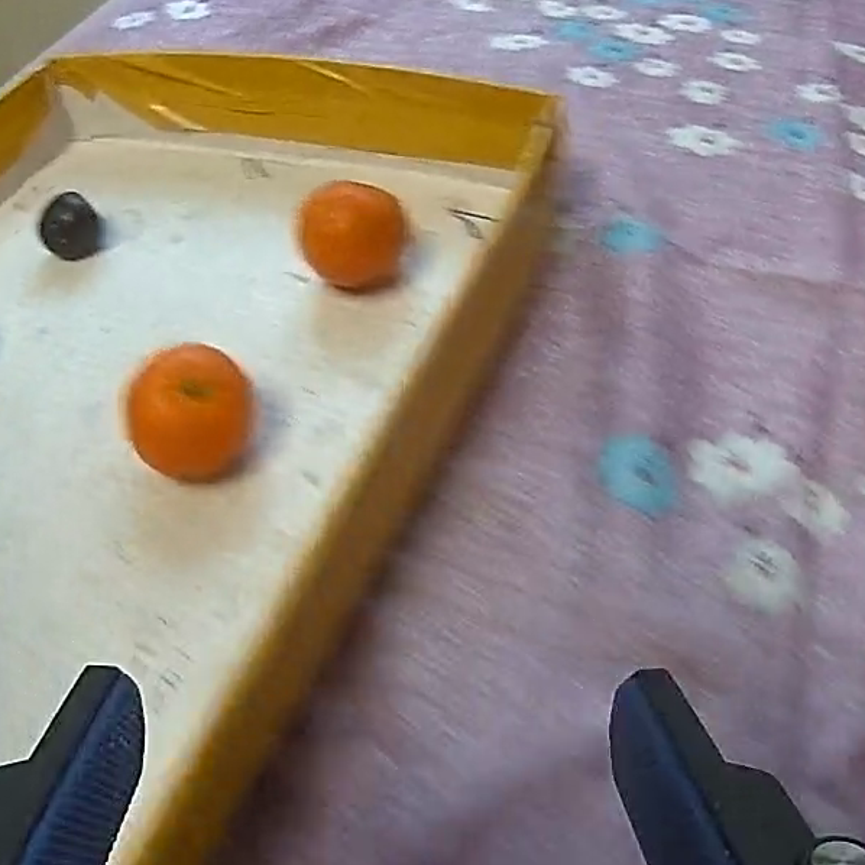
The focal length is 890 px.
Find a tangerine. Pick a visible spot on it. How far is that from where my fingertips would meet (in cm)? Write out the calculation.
Where the fingertips would meet: pixel (374, 695), depth: about 12.9 cm
Tangerine: pixel (194, 395), depth: about 22.7 cm
Ahead = object depth - fingertip depth = 22.7 - 12.9 = 9.8 cm
Right of the fingertips: about -4.6 cm
Down from the fingertips: about -5.1 cm
Distance = sqrt(ahead^2 + right^2 + down^2) = sqrt(9.8^2 + (-4.6)^2 + (-5.1)^2) = 12.0 cm
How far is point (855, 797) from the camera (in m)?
0.160
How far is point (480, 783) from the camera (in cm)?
17.8
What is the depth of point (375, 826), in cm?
17.4
